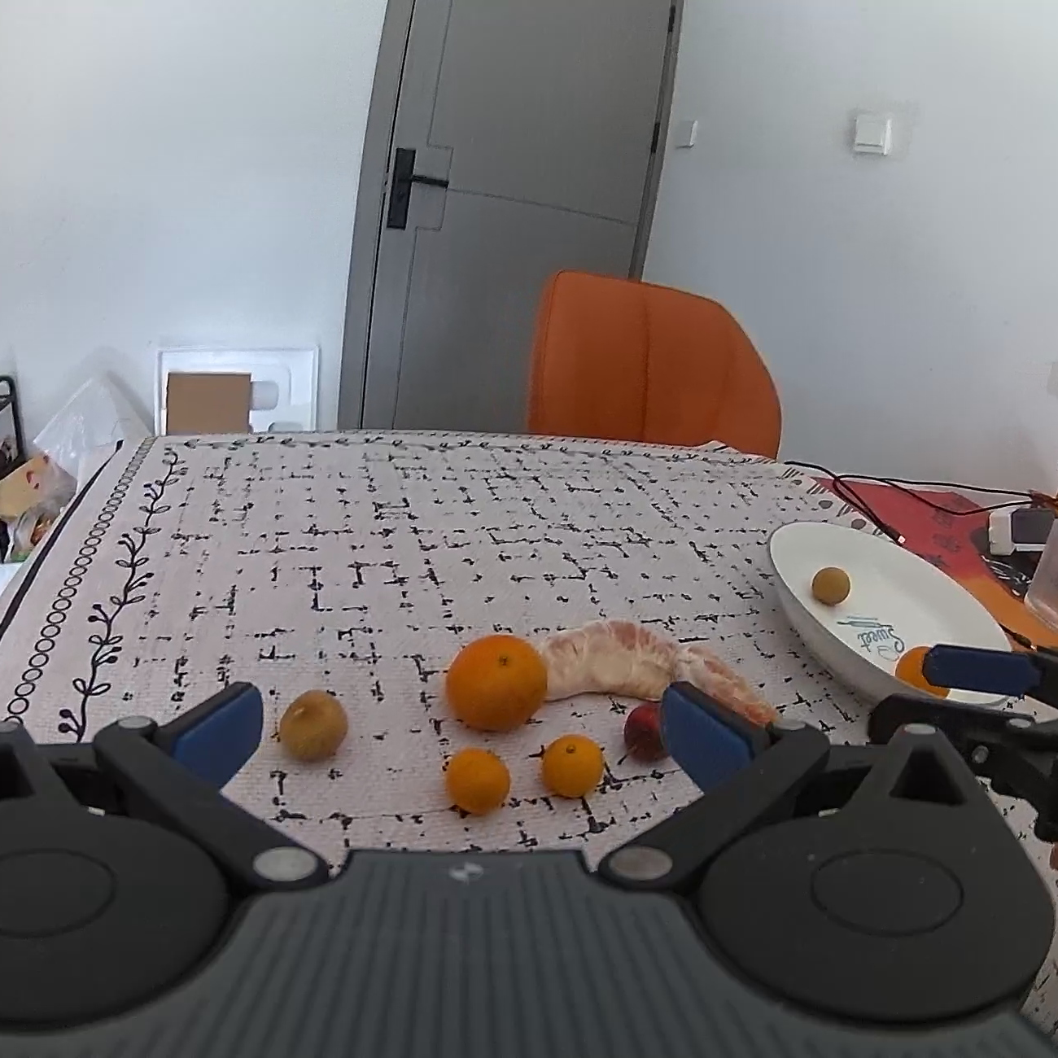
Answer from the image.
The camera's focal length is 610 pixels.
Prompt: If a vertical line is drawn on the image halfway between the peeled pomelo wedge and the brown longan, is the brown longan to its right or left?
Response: left

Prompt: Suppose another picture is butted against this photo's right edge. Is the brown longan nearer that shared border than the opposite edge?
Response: no

